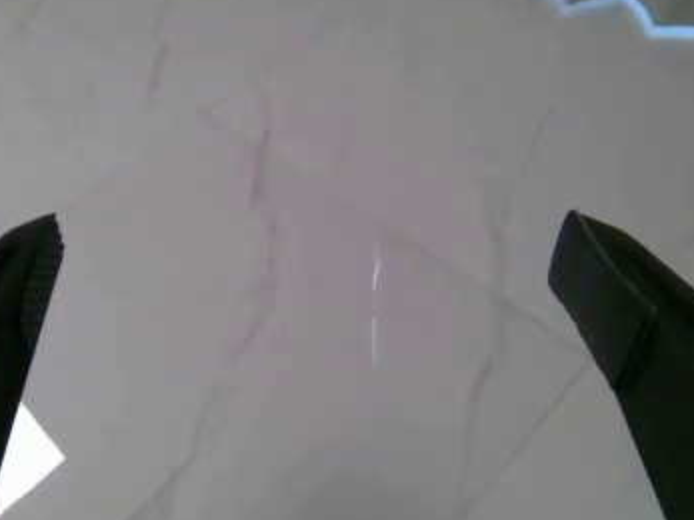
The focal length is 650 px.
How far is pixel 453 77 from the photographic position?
1.257 metres

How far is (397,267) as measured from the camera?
3.256ft

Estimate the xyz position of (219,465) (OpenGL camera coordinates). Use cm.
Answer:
(-16.2, -25.7, -79.9)

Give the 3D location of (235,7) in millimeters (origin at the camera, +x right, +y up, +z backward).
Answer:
(-253, 567, -1422)

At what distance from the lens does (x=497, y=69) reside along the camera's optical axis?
126.8 cm

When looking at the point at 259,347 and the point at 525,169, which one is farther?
the point at 525,169

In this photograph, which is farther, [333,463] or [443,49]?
[443,49]

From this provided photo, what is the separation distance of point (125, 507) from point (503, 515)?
0.446 m

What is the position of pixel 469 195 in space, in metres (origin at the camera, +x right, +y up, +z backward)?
(0.190, 0.105, -1.080)

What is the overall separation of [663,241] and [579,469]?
1.274 feet

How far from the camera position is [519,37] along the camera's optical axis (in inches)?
52.14

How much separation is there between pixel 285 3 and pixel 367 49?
0.839 feet

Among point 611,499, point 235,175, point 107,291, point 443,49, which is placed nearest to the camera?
point 611,499

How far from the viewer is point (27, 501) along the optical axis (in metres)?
0.762

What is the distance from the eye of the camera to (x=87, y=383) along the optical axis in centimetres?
85.8

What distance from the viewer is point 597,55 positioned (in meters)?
1.284

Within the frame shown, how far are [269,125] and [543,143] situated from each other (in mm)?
475

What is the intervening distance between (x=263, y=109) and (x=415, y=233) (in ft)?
1.313

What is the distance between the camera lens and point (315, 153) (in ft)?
3.738

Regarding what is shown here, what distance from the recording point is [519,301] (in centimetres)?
95.9

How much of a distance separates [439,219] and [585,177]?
0.821 feet

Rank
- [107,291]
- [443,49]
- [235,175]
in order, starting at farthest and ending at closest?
1. [443,49]
2. [235,175]
3. [107,291]

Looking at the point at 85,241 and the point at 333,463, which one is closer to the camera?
the point at 333,463
